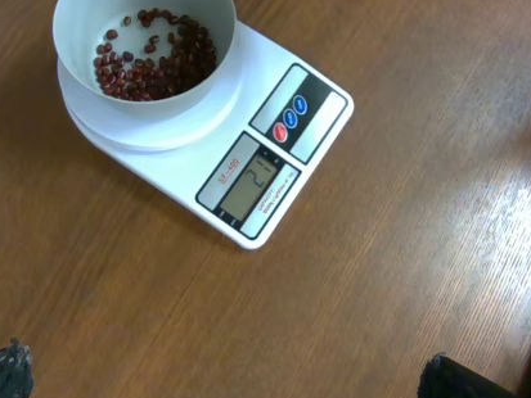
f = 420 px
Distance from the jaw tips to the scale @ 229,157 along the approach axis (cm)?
About 23.9 centimeters along the axis.

